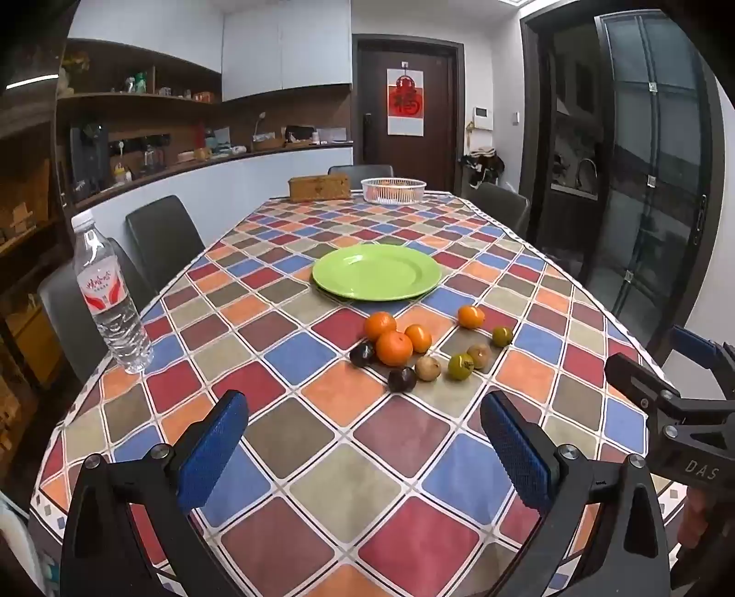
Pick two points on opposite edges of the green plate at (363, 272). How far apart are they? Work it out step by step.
Real size ≈ 21.7 cm
Edges: (312, 272), (440, 272)
Size in pixels = 440 - 312 = 128 px
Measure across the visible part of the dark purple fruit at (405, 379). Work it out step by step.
Real size ≈ 2.9 cm
Edges: (387, 379), (416, 379)
Size in pixels = 416 - 387 = 29 px
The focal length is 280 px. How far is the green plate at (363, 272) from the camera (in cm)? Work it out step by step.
Depth = focal length * real size / size in pixels = 280 * 21.7 / 128 = 47.5 cm
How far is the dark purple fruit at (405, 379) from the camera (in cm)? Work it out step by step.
Depth = focal length * real size / size in pixels = 280 * 2.9 / 29 = 28.0 cm
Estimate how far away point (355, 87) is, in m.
1.777
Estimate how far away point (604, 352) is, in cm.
30.6
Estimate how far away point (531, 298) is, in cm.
43.4
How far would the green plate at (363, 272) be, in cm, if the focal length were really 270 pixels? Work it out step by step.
Depth = focal length * real size / size in pixels = 270 * 21.7 / 128 = 45.8 cm
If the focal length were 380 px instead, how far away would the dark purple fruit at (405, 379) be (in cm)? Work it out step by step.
Depth = focal length * real size / size in pixels = 380 * 2.9 / 29 = 38.0 cm
